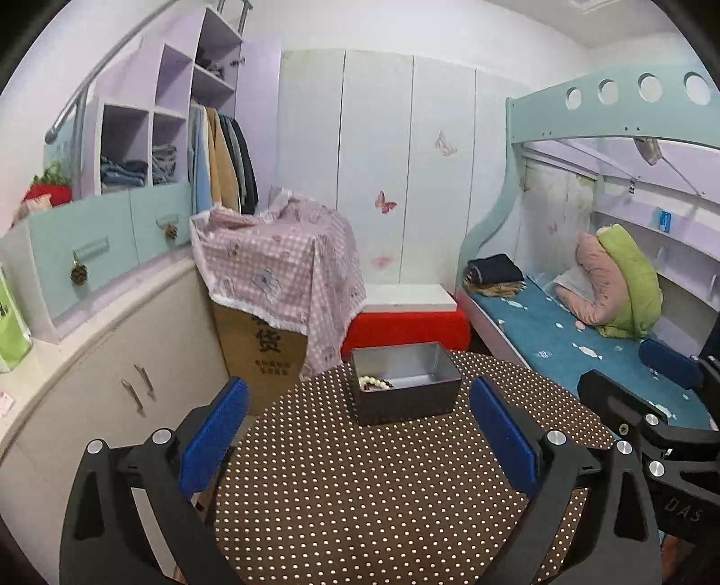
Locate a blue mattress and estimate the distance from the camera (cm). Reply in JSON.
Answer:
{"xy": [563, 333], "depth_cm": 110.7}

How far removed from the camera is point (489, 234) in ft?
5.280

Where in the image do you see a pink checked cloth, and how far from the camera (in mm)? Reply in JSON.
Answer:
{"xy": [279, 270], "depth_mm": 880}

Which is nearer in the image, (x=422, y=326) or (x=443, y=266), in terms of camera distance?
(x=422, y=326)

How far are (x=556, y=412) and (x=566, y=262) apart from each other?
1905 millimetres

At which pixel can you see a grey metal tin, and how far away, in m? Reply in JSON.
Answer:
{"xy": [407, 396], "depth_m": 0.346}

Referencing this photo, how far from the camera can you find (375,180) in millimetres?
1494

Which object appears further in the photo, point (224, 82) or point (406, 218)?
point (406, 218)

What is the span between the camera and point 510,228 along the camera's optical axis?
5.275 ft

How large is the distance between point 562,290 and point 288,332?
1556mm

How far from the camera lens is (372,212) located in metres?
1.570

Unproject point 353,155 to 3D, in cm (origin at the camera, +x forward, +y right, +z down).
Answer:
(142.5, -4.5, -83.1)

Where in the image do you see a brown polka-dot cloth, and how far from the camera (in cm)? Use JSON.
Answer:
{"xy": [383, 495], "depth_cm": 25.9}

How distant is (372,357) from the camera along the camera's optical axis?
1.395 feet

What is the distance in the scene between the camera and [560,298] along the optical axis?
139.9cm

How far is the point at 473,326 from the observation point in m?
1.508

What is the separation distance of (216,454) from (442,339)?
1.529 meters

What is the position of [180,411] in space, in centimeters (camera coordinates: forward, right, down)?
(72.2, -59.1, 35.6)

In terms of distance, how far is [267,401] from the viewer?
1.168 meters

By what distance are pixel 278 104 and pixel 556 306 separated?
2.022 metres

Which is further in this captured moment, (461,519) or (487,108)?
(487,108)

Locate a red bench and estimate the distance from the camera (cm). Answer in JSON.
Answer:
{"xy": [405, 324], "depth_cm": 145.9}
